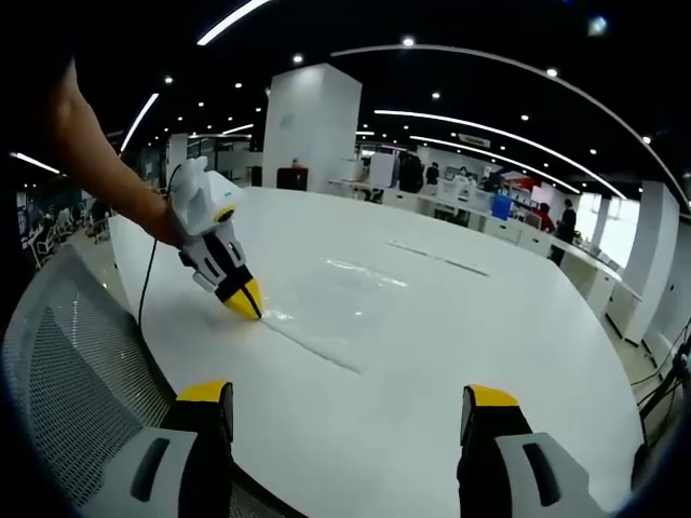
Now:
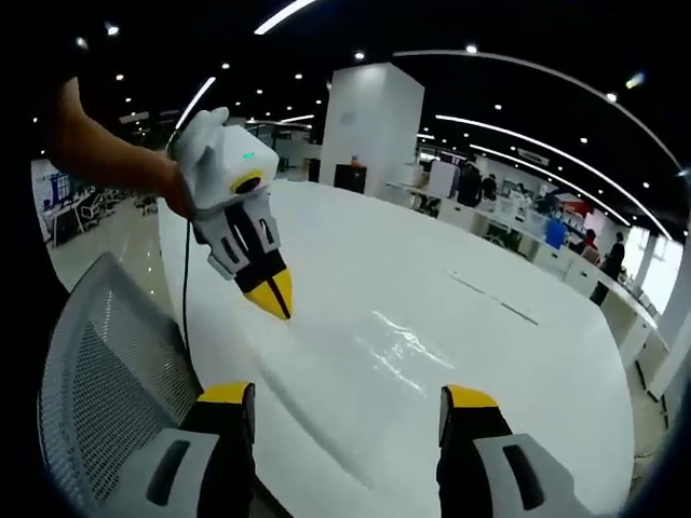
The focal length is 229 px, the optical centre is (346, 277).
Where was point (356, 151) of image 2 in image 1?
[297, 154]
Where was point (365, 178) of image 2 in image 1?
[307, 179]
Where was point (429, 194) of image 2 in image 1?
[372, 187]
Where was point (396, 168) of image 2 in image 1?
[337, 166]
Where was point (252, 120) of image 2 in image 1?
[194, 135]
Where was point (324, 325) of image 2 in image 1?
[269, 293]
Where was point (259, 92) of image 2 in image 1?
[201, 105]
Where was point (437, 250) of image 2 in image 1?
[379, 228]
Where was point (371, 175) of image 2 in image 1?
[313, 175]
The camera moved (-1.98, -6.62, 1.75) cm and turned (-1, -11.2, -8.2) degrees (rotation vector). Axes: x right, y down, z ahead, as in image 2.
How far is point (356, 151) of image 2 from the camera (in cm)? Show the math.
Same point in image 1: (297, 154)
Lens distortion: too large to triangulate
Depth by eye ~ 256.2 cm
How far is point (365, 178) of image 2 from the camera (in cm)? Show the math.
Same point in image 1: (307, 179)
Lens distortion: too large to triangulate
Depth by eye ~ 262.8 cm
